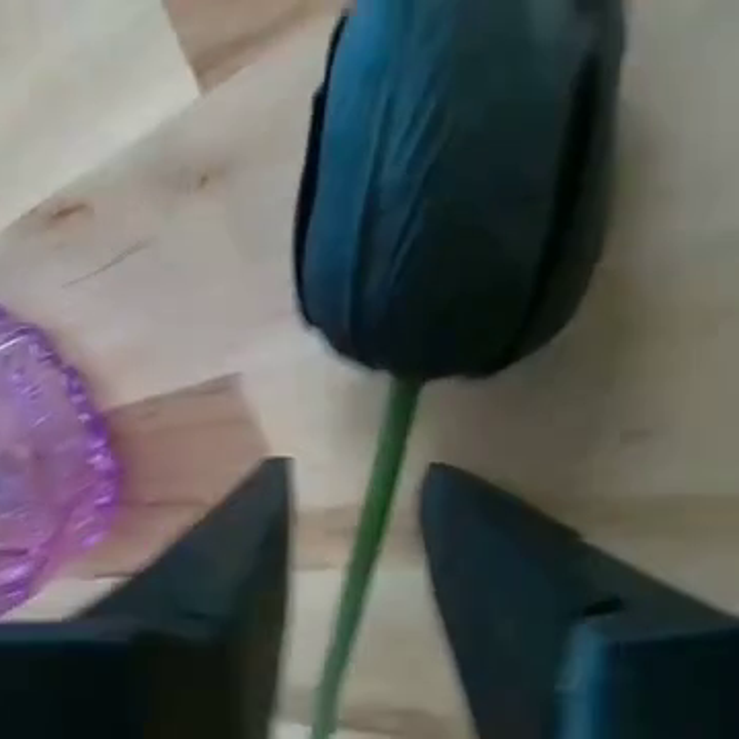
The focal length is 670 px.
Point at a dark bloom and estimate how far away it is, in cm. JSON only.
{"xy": [458, 157], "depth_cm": 6.4}
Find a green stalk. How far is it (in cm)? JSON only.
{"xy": [389, 430], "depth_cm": 10.9}
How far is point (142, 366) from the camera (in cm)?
13.7
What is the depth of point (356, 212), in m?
0.069
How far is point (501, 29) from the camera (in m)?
0.062
